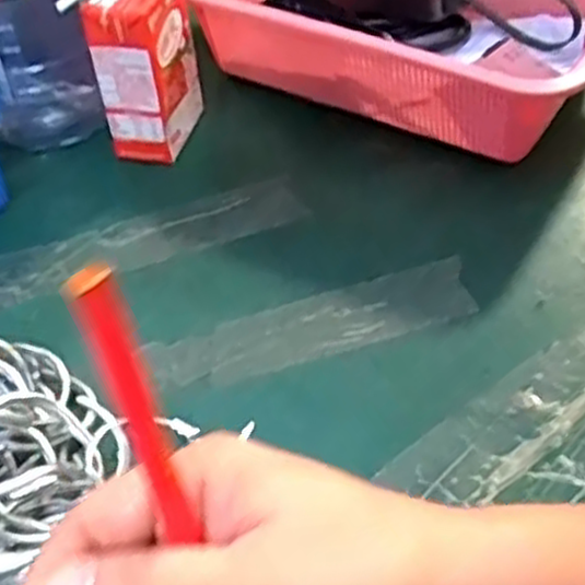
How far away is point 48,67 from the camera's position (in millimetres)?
564

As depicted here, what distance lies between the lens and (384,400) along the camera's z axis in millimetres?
416

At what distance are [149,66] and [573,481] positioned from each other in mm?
329

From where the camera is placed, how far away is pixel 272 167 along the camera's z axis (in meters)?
0.550

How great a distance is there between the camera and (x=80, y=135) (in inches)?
23.04

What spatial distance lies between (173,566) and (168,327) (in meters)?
0.240

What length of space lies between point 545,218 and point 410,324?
11.2cm

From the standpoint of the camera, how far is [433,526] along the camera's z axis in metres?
0.231

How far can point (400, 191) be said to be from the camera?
0.525 metres

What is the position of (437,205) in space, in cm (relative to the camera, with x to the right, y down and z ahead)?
(8.9, -5.3, 51.1)

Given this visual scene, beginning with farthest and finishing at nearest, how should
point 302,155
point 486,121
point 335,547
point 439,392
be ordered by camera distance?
1. point 302,155
2. point 486,121
3. point 439,392
4. point 335,547

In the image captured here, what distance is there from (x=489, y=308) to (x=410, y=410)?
0.266 feet

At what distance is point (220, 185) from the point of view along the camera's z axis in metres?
0.540

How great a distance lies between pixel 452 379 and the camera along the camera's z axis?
423 millimetres

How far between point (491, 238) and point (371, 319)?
9.2 centimetres

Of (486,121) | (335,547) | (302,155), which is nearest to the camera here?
(335,547)

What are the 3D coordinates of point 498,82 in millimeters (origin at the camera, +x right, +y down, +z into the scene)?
(116, -118, 466)

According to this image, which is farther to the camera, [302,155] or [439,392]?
[302,155]

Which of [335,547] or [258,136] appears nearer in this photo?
[335,547]

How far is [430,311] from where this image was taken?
454mm

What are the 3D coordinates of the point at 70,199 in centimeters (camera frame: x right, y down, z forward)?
(-13.8, -5.8, 53.3)

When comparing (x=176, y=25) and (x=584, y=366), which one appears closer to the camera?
(x=584, y=366)

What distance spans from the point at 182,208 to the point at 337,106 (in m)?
0.132
